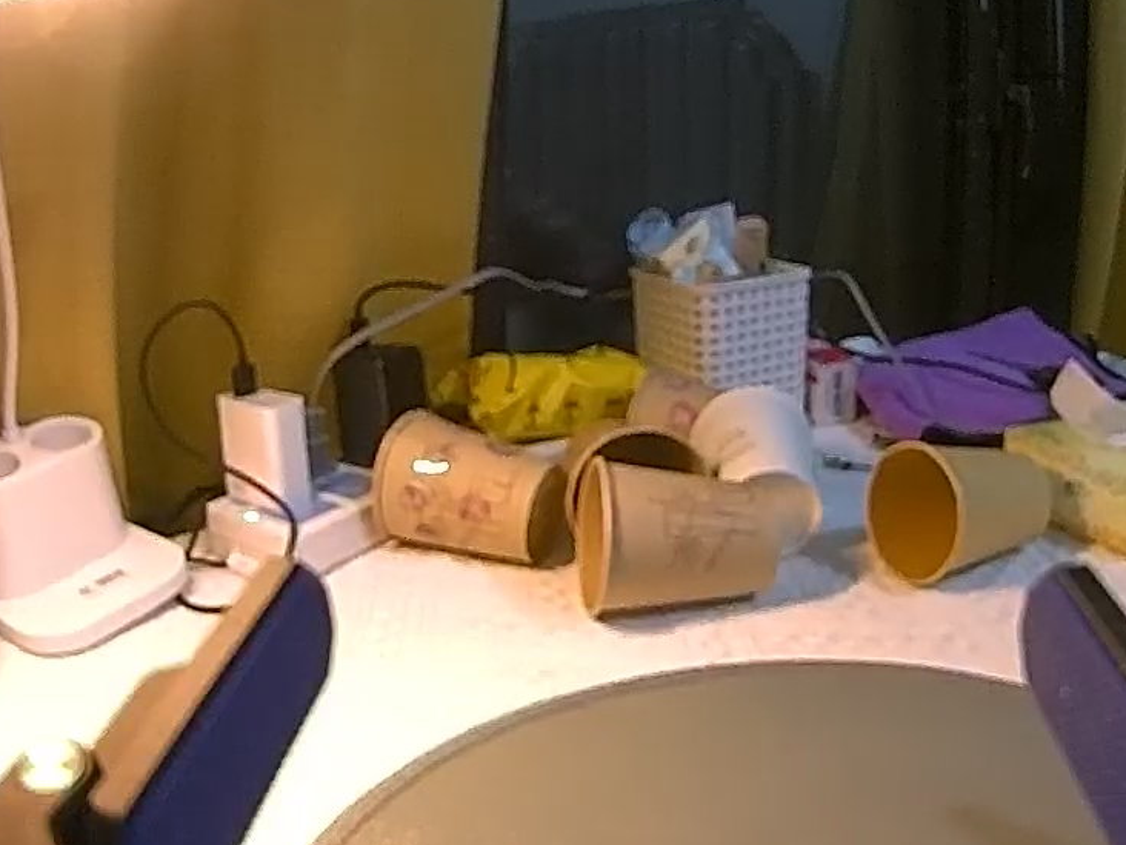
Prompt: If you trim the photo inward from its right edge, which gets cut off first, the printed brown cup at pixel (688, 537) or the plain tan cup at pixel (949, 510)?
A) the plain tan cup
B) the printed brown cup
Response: A) the plain tan cup

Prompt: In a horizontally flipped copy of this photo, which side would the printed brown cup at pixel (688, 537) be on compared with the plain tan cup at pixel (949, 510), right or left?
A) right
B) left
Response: A) right

